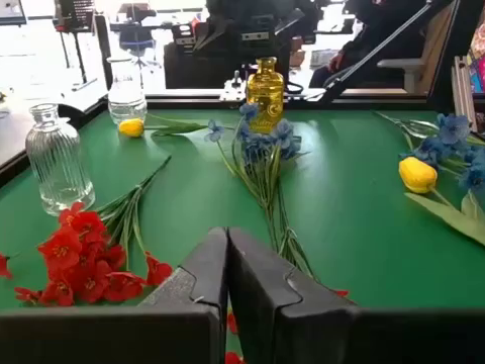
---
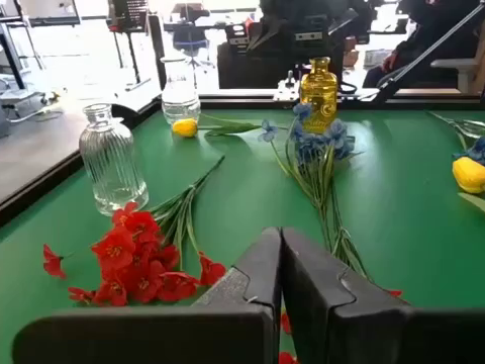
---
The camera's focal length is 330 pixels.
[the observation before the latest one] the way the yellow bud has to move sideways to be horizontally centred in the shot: left.
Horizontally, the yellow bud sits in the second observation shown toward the right.
